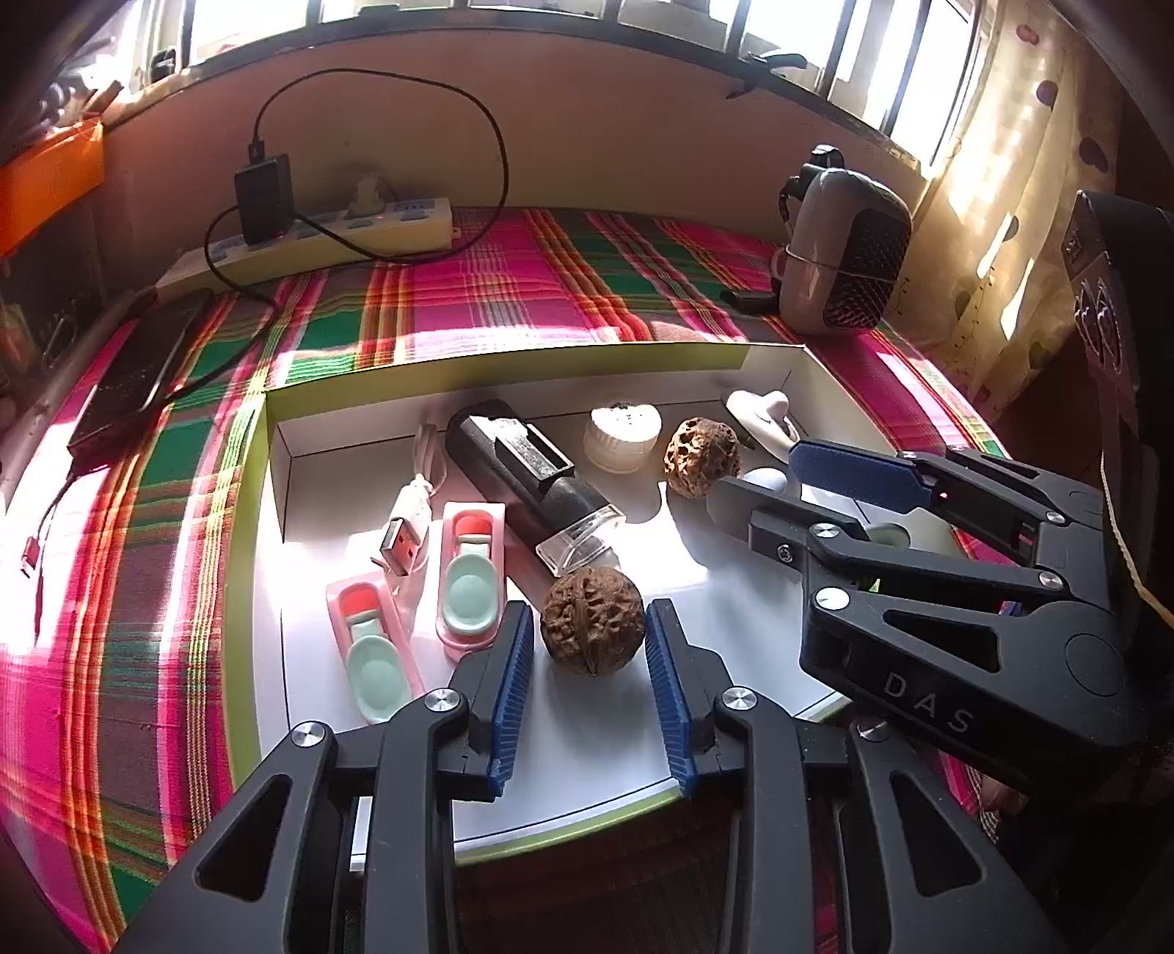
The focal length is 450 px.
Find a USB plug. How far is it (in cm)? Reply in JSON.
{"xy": [404, 532], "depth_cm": 12.4}
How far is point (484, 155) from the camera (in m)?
0.33
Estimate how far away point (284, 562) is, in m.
0.12
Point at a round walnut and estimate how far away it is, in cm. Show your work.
Location: (594, 620)
Opposite edges: (592, 566), (592, 676)
Size in pixels = 676 − 566 = 110 px
Actual size ≈ 2.9 cm
Depth = focal length × actual size / size in pixels = 450 × 2.9 / 110 = 11.9 cm
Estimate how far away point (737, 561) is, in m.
0.16
